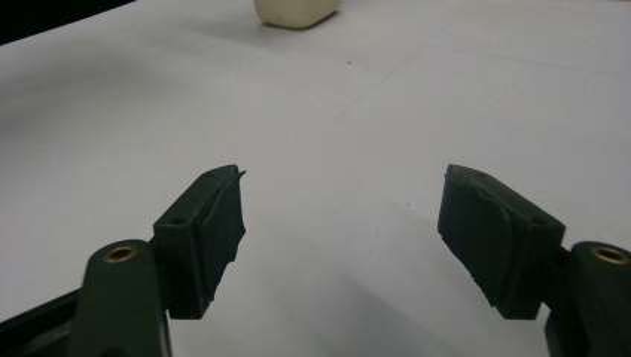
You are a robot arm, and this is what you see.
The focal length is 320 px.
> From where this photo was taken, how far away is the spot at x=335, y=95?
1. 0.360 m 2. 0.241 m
2
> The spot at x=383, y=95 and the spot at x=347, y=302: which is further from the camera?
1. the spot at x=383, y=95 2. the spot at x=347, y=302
1
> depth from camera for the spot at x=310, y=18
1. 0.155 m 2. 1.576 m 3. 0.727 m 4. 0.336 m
4
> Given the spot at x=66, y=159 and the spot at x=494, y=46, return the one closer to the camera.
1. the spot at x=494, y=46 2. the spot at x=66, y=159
2
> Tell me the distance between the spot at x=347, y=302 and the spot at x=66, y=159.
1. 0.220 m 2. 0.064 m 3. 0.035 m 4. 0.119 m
1
